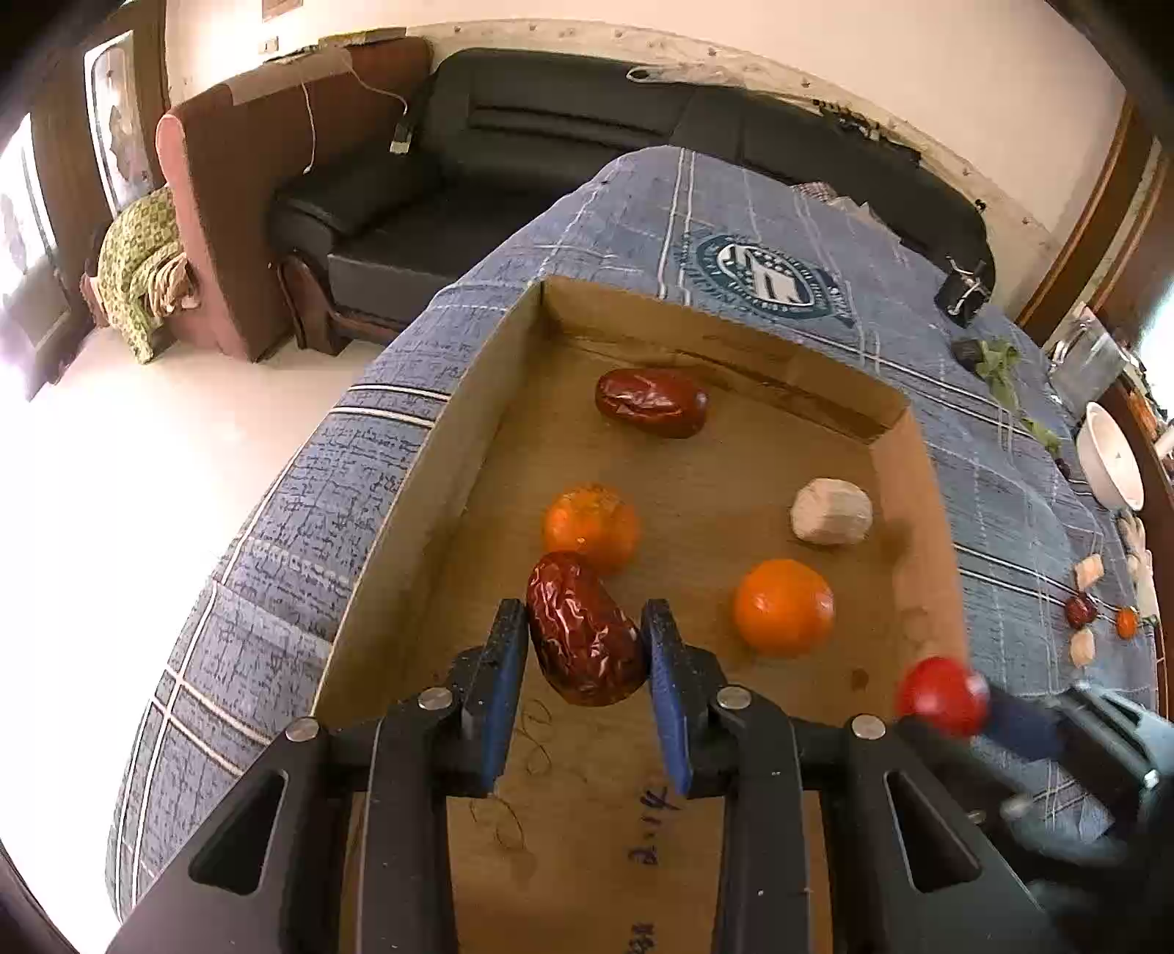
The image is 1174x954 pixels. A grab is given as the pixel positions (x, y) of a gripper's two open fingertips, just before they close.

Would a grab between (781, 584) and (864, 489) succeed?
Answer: No

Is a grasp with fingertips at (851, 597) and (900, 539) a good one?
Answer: No

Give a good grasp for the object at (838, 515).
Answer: [[750, 506], [885, 538]]

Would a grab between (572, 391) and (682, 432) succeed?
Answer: No

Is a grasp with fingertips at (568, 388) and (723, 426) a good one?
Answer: Yes

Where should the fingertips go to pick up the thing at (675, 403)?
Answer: [[550, 394], [736, 429]]

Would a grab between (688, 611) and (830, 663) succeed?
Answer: Yes

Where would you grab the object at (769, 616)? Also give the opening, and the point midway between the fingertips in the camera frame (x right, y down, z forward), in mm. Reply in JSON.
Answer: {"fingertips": [[732, 551], [806, 687]], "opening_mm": 57, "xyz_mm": [66, 44, 146]}

